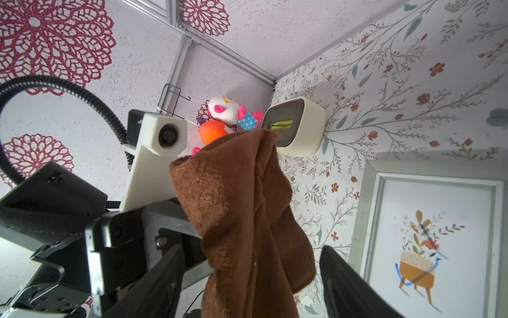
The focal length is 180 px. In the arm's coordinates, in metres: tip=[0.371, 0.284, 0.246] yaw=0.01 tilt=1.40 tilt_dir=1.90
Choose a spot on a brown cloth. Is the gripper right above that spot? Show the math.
Brown cloth: pixel (231, 183)
Spot straight below the gripper: (457, 293)
Error right in the image ≈ 0.013 m (measured in the arm's xy plane; from this camera angle, the point appears left of the landing spot)
Error up in the image ≈ 0.029 m
Image right, in the arm's axes = (cos(yaw), sin(yaw)) = (cos(0.01), sin(0.01)) = (1.000, 0.010)
Image up, in the arm's axes = (-sin(yaw), cos(yaw)) = (-0.010, 1.000)
Move = error right * image right + error up * image up = 0.013 * (1.000, 0.010) + 0.029 * (-0.010, 1.000) = (0.013, 0.029) m
Target = tip + move = (0.371, 0.284) + (0.013, 0.029) = (0.384, 0.313) m
Distance to move = sqrt(0.013^2 + 0.029^2) = 0.032 m
Lined up (within 0.02 m)? 0.032 >= 0.02, so no
